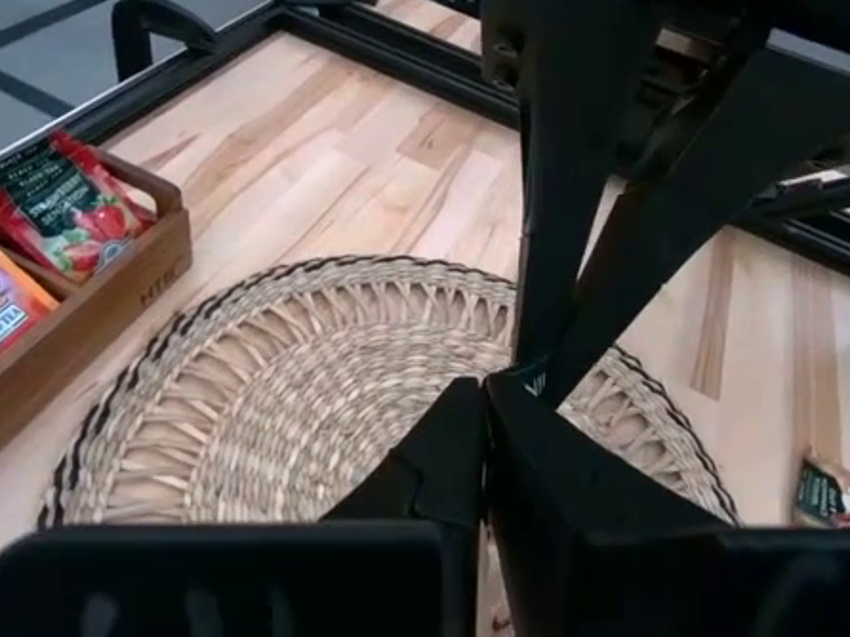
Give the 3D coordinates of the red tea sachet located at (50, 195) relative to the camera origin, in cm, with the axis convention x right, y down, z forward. -20.8, -5.7, 33.7
